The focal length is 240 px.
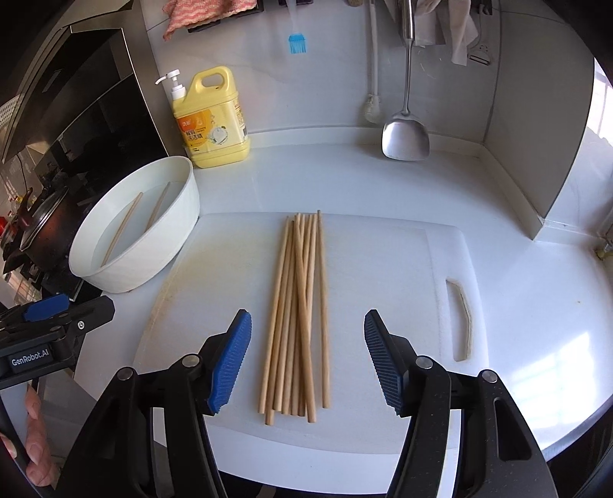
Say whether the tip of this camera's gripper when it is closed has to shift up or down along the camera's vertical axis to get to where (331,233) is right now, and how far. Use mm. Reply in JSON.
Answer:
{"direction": "up", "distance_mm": 72}

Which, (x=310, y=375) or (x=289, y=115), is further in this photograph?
(x=289, y=115)

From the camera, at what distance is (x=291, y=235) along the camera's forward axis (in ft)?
0.94

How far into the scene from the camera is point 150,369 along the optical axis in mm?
206

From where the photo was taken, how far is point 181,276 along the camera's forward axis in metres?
0.28

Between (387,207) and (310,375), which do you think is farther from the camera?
(387,207)

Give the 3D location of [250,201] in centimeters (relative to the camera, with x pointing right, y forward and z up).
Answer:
(-9.4, 36.7, 9.8)

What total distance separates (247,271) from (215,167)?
32.1 cm

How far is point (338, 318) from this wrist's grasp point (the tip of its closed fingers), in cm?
10.2

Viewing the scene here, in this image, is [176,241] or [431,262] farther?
[176,241]

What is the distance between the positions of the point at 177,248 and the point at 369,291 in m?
0.27

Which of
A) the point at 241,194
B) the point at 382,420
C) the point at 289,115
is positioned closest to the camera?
the point at 382,420

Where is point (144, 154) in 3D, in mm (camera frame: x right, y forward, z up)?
(-408, 440, 266)

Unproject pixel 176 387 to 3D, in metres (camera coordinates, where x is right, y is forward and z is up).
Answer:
(-0.042, 0.059, -0.040)

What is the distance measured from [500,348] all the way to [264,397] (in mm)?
253

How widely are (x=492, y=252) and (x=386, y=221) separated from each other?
168 millimetres

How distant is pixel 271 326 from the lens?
21.9cm

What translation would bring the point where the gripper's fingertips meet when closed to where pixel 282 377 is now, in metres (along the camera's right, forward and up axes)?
(-0.023, 0.060, -0.066)

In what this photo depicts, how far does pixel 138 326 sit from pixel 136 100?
1.534ft

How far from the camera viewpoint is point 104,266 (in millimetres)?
218

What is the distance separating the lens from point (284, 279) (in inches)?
9.90

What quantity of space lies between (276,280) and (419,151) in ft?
1.17

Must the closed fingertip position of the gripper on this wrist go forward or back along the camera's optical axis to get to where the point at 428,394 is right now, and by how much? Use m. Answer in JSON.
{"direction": "back", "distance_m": 0.072}

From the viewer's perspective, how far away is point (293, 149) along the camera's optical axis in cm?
46.8

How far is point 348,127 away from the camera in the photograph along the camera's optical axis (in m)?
0.44

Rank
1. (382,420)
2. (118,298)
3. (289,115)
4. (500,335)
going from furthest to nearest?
(289,115) → (118,298) → (500,335) → (382,420)

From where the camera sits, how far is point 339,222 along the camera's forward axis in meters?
0.30
